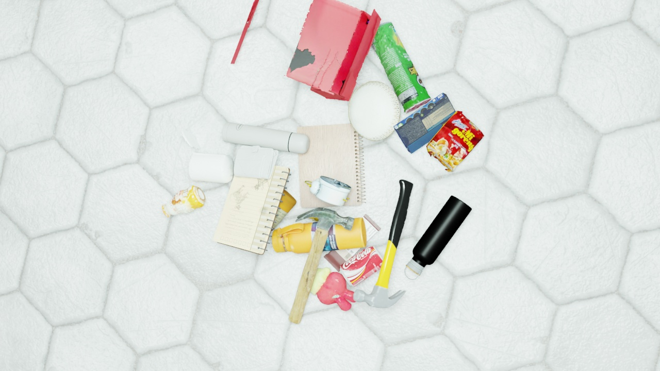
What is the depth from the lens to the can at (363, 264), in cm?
118.9
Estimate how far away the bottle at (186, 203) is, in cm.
124.0
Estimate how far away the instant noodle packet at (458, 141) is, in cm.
116.9
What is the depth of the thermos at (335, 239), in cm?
118.8
